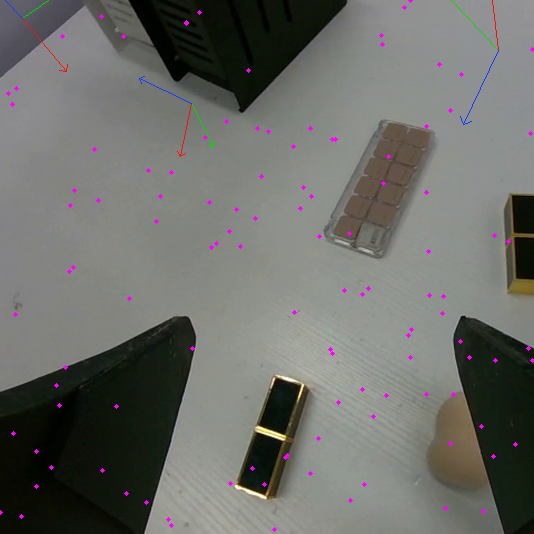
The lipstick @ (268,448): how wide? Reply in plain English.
Edge to edge, the lipstick @ (268,448) spans 1.0 in.
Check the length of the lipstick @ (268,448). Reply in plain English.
The longest visible dimension of the lipstick @ (268,448) is 2.9 in.
